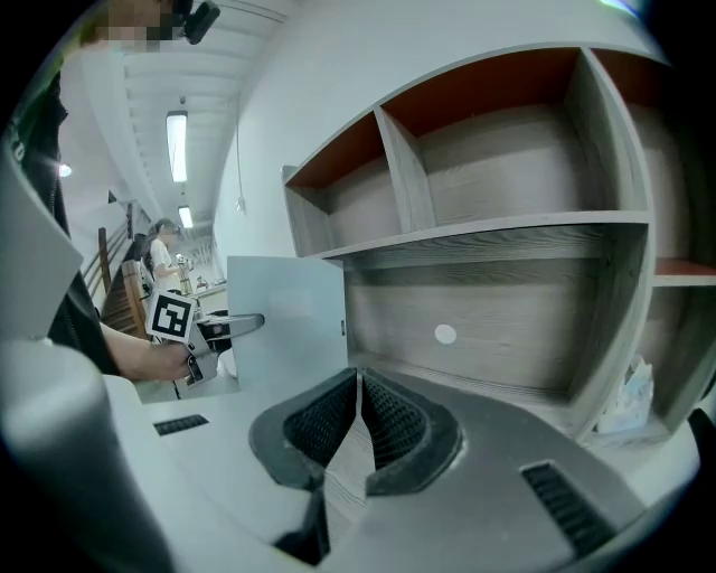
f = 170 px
Which would the camera see as farther away: the spot at pixel <218, 174> or the spot at pixel <509, 318>? Answer in JSON.
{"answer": "spot at pixel <218, 174>"}
From this vantage point, how far off is the box at <289, 323> in meters? Answer in JSON.
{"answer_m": 0.313}
Is distance camera to the spot at pixel <425, 222> smaller than 0.1 metres? Answer in JSON.
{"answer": false}
